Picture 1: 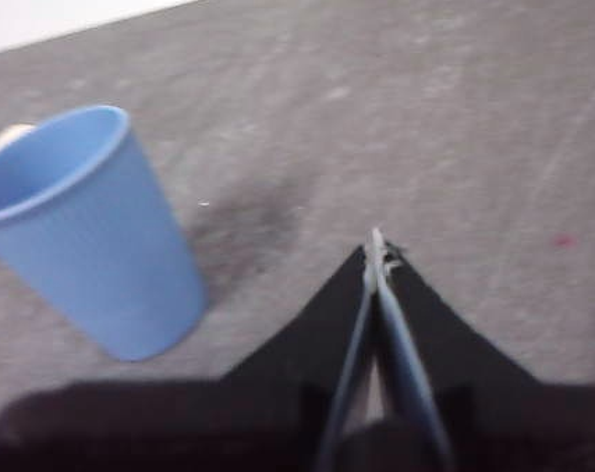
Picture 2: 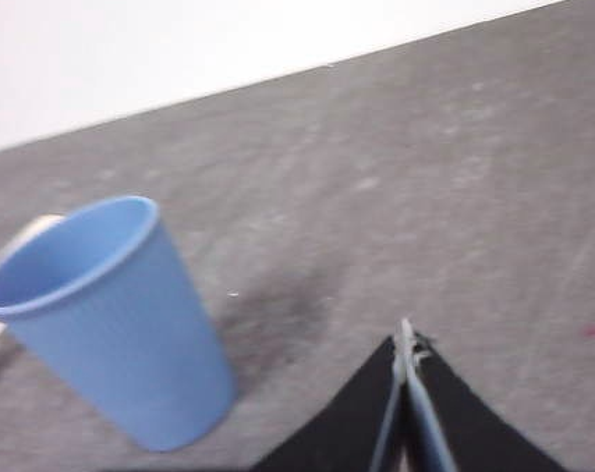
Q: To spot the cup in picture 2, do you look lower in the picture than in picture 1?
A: Yes
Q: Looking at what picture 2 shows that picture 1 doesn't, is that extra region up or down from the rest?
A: Up
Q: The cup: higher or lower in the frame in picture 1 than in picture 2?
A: Higher
